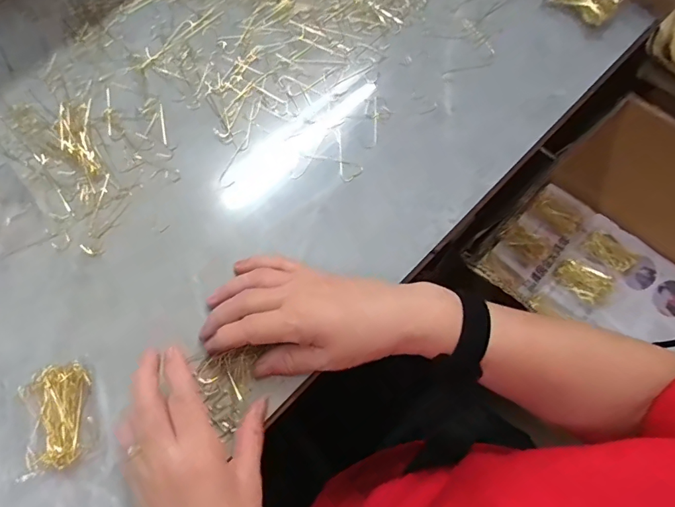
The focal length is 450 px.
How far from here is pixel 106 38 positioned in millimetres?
453

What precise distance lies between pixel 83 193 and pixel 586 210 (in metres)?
0.721

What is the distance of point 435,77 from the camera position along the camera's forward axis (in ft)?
1.585

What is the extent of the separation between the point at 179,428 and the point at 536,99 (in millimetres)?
461

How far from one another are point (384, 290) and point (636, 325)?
1.766 feet

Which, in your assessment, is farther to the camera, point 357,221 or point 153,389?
point 357,221

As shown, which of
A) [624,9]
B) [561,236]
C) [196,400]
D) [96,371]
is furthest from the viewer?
[561,236]

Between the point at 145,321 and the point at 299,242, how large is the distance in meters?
0.143

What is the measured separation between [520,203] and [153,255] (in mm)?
403

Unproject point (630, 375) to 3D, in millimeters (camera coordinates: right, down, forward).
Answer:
(196, 82, 326)

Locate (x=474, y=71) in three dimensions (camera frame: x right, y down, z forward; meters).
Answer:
(0.141, -0.190, 0.491)

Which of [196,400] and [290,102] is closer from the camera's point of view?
[196,400]

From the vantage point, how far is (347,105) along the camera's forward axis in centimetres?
45.4

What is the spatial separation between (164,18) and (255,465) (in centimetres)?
45.3

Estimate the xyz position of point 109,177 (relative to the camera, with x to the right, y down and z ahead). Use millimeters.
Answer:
(-206, -68, 388)

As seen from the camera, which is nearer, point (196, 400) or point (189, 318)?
point (196, 400)

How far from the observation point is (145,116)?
42.2 cm

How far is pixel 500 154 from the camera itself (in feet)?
1.495

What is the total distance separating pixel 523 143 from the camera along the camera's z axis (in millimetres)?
464

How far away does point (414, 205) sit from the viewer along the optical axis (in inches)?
16.90

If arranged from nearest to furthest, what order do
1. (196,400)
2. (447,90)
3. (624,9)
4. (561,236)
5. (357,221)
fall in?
(196,400)
(357,221)
(447,90)
(624,9)
(561,236)

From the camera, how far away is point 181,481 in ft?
0.843

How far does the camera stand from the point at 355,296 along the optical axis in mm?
337
